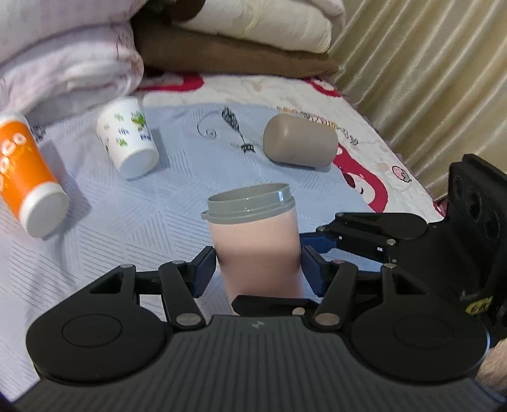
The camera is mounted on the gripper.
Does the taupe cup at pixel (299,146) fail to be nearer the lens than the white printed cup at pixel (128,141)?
yes
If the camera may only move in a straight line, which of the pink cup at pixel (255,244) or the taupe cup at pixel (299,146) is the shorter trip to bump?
the pink cup
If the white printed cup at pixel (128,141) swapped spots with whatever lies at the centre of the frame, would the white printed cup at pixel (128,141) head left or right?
right
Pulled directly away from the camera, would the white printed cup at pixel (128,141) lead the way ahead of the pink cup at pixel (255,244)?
yes
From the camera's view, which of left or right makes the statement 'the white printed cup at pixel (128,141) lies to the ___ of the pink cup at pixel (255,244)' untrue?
right
